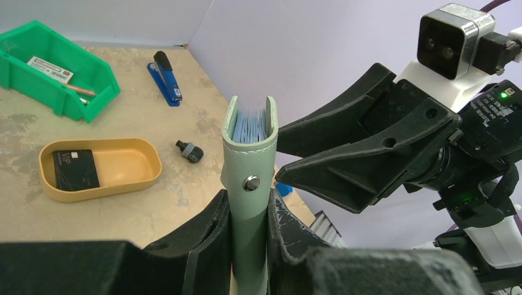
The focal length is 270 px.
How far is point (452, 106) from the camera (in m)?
0.189
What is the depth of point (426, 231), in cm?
68.2
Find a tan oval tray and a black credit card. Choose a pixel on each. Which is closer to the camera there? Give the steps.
Tan oval tray: at (127, 162), depth ≈ 53.1 cm
Black credit card: at (75, 167), depth ≈ 44.6 cm
Depths: 44.6 < 53.1
Closer to the camera: black credit card
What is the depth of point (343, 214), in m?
0.797
